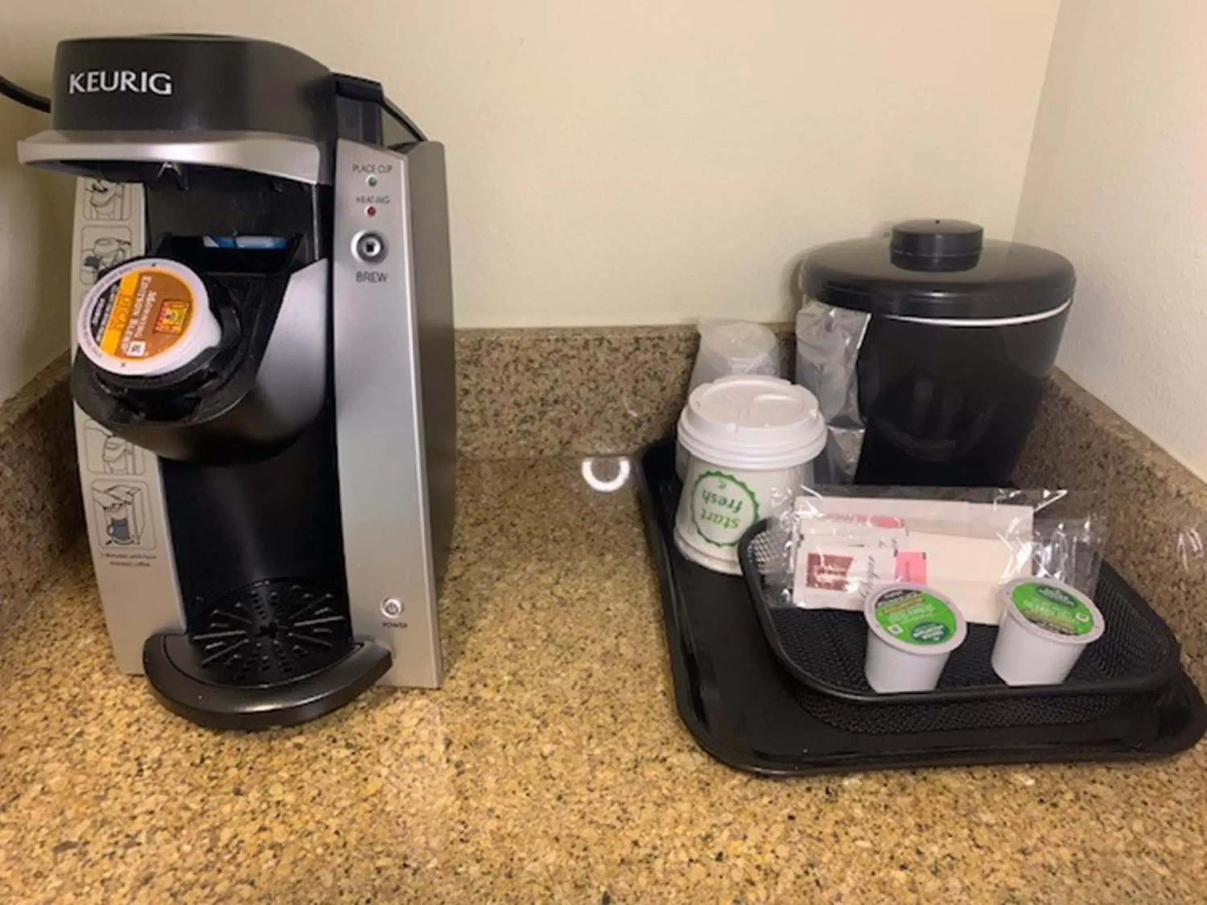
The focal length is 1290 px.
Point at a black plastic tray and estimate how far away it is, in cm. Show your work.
Position in the image: (967, 666)
Edge pixels: (764, 626), (1177, 663)
Span in the image = sqrt((1177 - 764)^2 + (663 - 626)^2) = 415 px
Actual span: about 20.8 cm
Distance = focal length * actual span / span in the image = 1290 * 20.8 / 415 = 64.7 cm
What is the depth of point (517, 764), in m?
0.610
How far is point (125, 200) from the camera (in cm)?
60.8
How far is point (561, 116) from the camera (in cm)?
79.3
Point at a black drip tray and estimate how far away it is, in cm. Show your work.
Position in the image: (263, 659)
Edge pixels: (147, 673), (389, 652)
Span in the image = sqrt((389 - 147)^2 + (673 - 652)^2) = 243 px
Actual span: about 11.8 cm
Distance = focal length * actual span / span in the image = 1290 * 11.8 / 243 = 62.6 cm
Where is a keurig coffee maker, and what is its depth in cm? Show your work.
Position in the image: (256, 373)
Edge pixels: (213, 40), (299, 720)
Span in the image = sqrt((299 - 213)^2 + (720 - 40)^2) = 685 px
Actual span: about 32.0 cm
Distance = focal length * actual span / span in the image = 1290 * 32.0 / 685 = 60.3 cm
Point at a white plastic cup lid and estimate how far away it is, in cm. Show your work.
Position in the image: (752, 422)
Edge pixels: (680, 419), (824, 427)
Span in the image = sqrt((824 - 680)^2 + (427 - 419)^2) = 144 px
Actual span: about 8.1 cm
Distance = focal length * actual span / span in the image = 1290 * 8.1 / 144 = 72.6 cm
